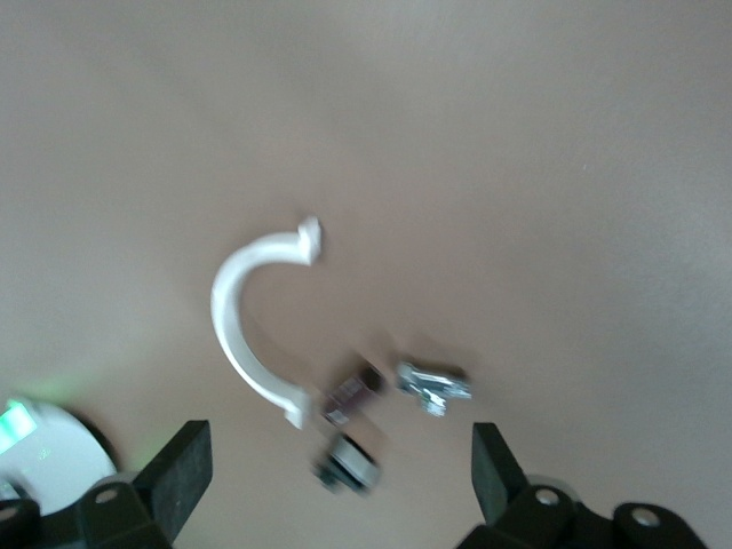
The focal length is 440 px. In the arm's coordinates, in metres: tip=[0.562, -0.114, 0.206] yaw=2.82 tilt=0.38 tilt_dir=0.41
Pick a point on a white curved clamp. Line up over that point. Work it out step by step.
White curved clamp: at (299, 246)
Going straight down, the gripper lands at: (430, 273)
Offset right in the image ≈ -0.107 m
Offset up in the image ≈ 0.019 m
Image right, in the arm's axes = (cos(yaw), sin(yaw)) = (cos(2.82), sin(2.82)) = (-0.949, 0.316)
Image up, in the arm's axes = (-sin(yaw), cos(yaw)) = (-0.316, -0.949)
Move = offset right * image right + offset up * image up = -0.107 * (-0.949, 0.316) + 0.019 * (-0.316, -0.949) = (0.096, -0.052) m
Target = tip + move = (0.562, -0.114) + (0.096, -0.052) = (0.658, -0.166) m
Distance to move = sqrt(0.096^2 + (-0.052)^2) = 0.109 m
Already lined up (within 0.02 m)? 0.109 >= 0.02, so no
